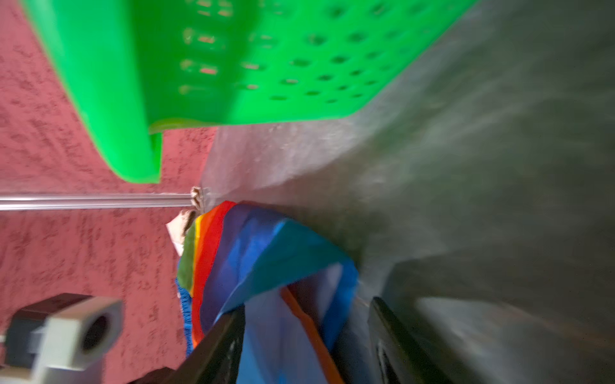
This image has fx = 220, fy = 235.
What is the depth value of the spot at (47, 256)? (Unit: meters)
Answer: 0.598 meters
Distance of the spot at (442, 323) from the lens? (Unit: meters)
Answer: 0.080 meters
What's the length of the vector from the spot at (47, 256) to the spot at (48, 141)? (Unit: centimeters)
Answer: 38.1 centimeters
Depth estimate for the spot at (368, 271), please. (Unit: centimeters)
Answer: 10.9 centimeters
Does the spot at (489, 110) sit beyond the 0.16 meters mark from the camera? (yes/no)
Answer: no
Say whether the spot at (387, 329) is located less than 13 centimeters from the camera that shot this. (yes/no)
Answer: yes
